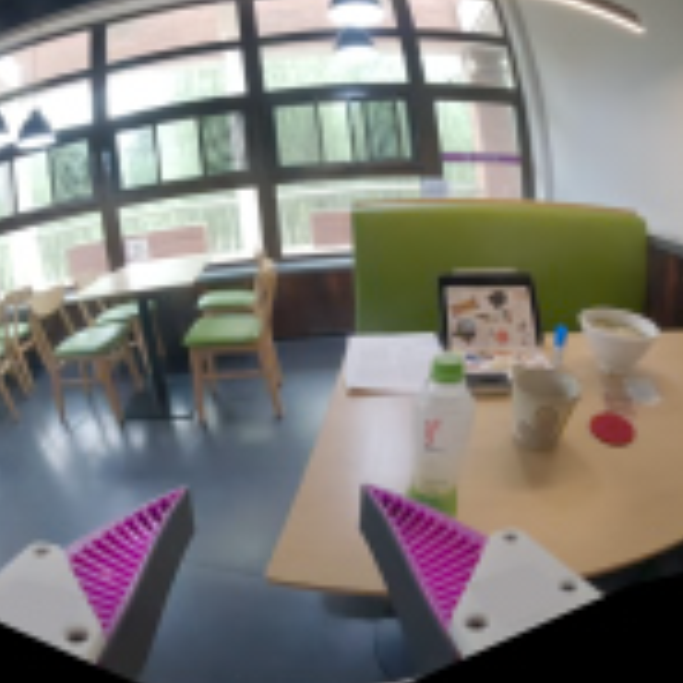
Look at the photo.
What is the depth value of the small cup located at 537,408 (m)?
Roughly 0.48 m from the viewpoint.

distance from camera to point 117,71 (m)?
Point 117,71 sits about 2.43 m away.

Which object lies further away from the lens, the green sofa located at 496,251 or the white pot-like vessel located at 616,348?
The green sofa is more distant.

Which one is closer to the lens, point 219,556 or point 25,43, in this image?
Point 219,556 is in front.

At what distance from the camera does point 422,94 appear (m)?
That's 2.86 m.

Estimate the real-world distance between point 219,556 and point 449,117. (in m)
approx 3.43 m

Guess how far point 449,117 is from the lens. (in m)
Point 449,117 sits about 2.95 m away.

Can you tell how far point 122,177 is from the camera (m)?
Maybe 2.81 m.

